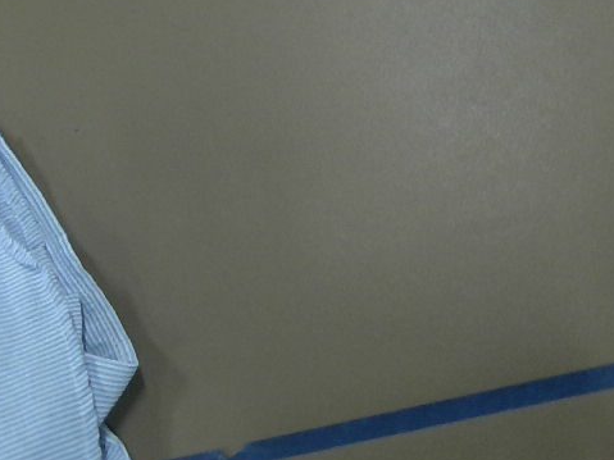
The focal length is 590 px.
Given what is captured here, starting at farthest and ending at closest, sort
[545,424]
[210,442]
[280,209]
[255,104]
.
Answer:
[255,104]
[280,209]
[210,442]
[545,424]

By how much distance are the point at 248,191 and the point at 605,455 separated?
199 mm

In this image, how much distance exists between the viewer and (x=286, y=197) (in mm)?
295

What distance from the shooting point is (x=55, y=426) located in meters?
0.268

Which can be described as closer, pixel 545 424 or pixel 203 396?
pixel 545 424

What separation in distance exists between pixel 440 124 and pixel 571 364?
0.126 metres

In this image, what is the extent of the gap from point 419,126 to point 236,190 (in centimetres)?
9.7

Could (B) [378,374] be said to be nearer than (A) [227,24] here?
Yes

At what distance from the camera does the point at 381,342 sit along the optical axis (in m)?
0.264

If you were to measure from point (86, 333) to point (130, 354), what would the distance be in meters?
0.030

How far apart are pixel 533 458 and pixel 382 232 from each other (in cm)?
11.7

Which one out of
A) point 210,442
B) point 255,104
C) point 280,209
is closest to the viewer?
point 210,442

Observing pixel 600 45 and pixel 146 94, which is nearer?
pixel 600 45

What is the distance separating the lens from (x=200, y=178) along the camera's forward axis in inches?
12.13

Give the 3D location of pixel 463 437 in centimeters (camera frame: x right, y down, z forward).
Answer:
(6.6, 8.8, 24.5)

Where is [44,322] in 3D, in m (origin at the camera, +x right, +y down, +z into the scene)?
(-0.129, 0.046, 0.296)

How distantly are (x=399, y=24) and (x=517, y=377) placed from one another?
18.5 cm

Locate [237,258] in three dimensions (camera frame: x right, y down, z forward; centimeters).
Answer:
(-3.4, 1.4, 29.1)

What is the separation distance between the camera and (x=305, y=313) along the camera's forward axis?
0.275 m

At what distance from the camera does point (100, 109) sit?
1.088 ft

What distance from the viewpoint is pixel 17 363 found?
28.6 cm

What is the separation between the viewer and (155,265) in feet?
0.980

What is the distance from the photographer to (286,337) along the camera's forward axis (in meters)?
0.274
